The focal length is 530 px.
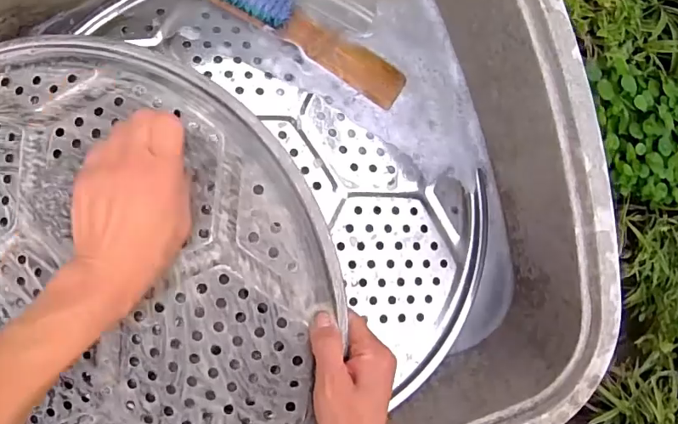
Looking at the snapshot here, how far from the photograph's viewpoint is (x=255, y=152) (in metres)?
0.391

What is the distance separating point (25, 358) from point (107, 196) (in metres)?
0.119

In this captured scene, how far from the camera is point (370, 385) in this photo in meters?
0.355

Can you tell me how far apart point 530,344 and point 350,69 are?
29.9cm

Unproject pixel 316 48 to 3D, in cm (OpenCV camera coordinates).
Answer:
(-1.4, -14.9, 46.5)

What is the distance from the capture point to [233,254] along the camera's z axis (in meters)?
0.382

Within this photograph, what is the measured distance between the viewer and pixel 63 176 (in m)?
0.334

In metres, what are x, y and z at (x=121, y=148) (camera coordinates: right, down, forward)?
(-0.144, -0.046, 0.331)

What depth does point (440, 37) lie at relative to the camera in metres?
0.488

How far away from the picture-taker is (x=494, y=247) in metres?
0.508

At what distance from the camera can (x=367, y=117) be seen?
48.5 cm

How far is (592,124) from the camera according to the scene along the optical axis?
37.2 cm

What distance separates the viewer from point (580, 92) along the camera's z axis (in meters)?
0.369

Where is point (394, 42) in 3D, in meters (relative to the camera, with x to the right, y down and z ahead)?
(0.060, -0.160, 0.482)

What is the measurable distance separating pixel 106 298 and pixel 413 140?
0.311 m

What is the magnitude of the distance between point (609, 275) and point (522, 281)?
12.2 cm
